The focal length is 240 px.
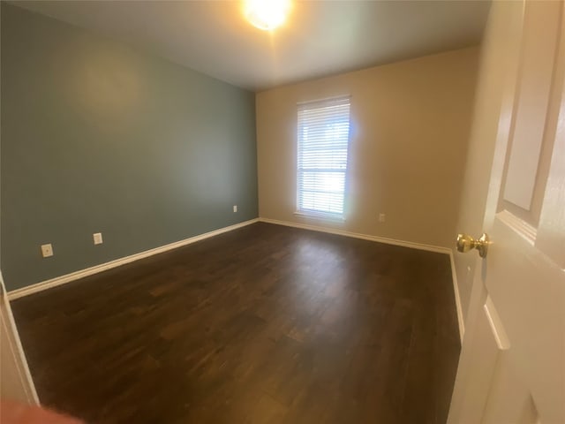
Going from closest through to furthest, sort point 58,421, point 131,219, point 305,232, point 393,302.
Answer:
point 58,421 → point 393,302 → point 131,219 → point 305,232

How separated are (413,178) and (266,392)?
2976mm

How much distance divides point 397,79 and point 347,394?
11.2ft

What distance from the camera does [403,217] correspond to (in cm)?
327

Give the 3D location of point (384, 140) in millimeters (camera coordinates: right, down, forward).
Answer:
(1399, -975, 3238)

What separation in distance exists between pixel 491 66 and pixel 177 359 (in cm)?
279

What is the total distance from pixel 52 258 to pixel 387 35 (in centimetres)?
395

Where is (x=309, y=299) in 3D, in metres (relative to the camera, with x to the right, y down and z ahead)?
(0.23, 0.74, 2.00)

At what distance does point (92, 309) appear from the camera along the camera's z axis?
190 cm

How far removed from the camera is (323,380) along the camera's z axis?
1.27 m

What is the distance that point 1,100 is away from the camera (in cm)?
188

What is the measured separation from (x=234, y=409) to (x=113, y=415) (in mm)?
554

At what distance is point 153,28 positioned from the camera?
2266 mm

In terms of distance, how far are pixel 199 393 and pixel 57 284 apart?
2.06 metres

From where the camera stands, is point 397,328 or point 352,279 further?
point 352,279

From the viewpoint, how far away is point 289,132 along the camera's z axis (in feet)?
13.3

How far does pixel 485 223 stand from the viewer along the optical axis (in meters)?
0.69

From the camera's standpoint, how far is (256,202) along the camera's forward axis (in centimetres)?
465

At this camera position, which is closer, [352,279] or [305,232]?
[352,279]

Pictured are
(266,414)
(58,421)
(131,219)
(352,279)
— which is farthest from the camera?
(131,219)

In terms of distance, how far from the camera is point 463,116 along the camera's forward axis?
8.92 ft

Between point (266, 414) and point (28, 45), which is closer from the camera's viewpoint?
point (266, 414)

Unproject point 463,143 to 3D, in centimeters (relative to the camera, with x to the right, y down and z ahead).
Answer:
(213, -80, 276)
